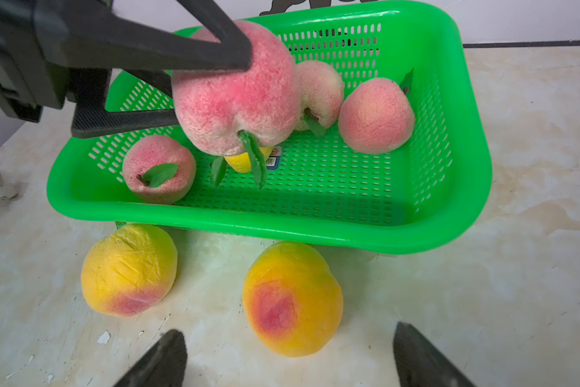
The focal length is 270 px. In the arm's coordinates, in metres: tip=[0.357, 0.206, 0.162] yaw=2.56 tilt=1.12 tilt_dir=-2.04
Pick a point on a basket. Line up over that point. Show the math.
Basket: at (329, 233)
Spot straight below the gripper: (330, 379)
Gap right in the image ≈ 0.014 m
Gap up in the image ≈ 0.066 m
Image right, in the arm's axes = (cos(yaw), sin(yaw)) = (cos(2.56), sin(2.56)) = (-0.836, 0.549)
Image up, in the arm's axes = (-sin(yaw), cos(yaw)) = (-0.549, -0.836)
Move = gap right · image right + gap up · image up = 0.014 · (-0.836, 0.549) + 0.066 · (-0.549, -0.836) = (-0.048, -0.047) m
Goal = tip + move = (0.357, 0.206) + (-0.048, -0.047) = (0.309, 0.159) m
Distance to move = √((-0.048)² + (-0.047)²) = 0.067 m
Lined up before moving (within 0.02 m)? 0.067 ≥ 0.02, so no
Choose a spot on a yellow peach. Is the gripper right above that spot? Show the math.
Yellow peach: at (291, 299)
Spot straight below the gripper: (330, 379)
Gap right in the image ≈ -0.016 m
Gap up in the image ≈ 0.037 m
Image right, in the arm's axes = (cos(yaw), sin(yaw)) = (cos(2.56), sin(2.56)) = (-0.836, 0.549)
Image up, in the arm's axes = (-sin(yaw), cos(yaw)) = (-0.549, -0.836)
Move = gap right · image right + gap up · image up = -0.016 · (-0.836, 0.549) + 0.037 · (-0.549, -0.836) = (-0.007, -0.040) m
Goal = tip + move = (0.357, 0.206) + (-0.007, -0.040) = (0.350, 0.166) m
Distance to move = √((-0.007)² + (-0.040)²) = 0.041 m
Lined up (within 0.02 m)? 0.041 ≥ 0.02, so no
